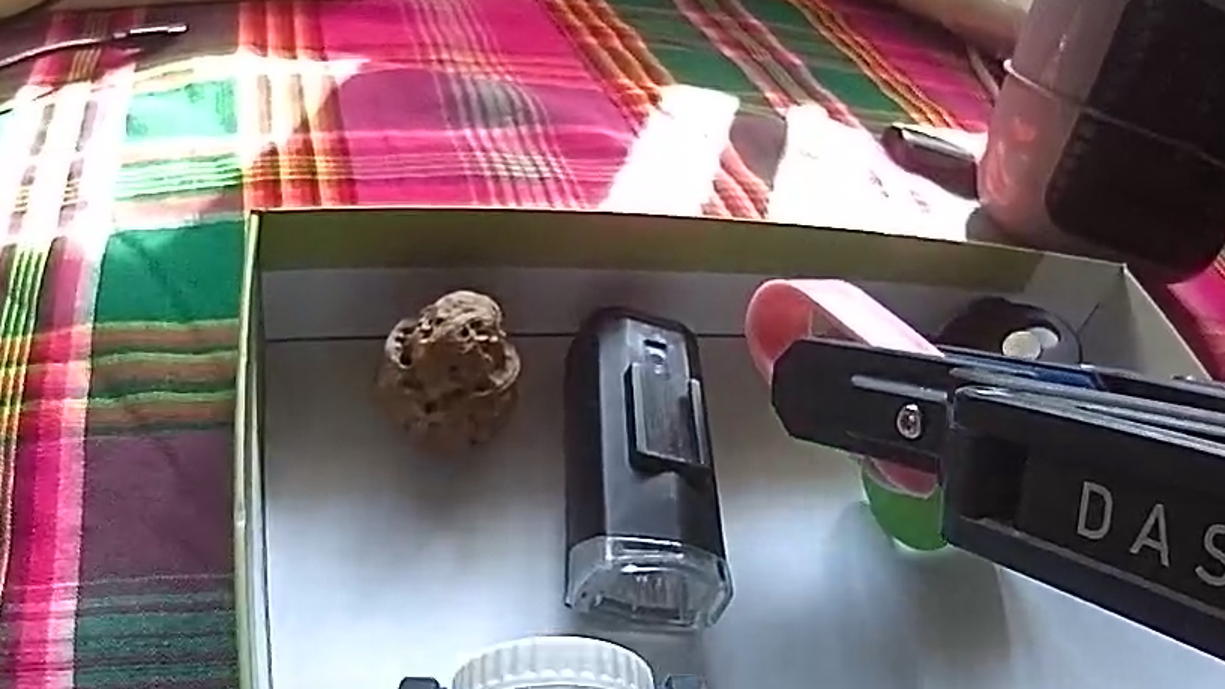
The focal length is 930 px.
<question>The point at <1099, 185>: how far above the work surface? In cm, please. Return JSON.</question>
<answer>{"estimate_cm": 4.0}</answer>
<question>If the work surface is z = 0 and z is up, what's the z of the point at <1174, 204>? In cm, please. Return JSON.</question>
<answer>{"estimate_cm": 4.4}</answer>
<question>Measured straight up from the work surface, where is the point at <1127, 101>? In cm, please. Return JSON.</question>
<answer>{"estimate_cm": 7.2}</answer>
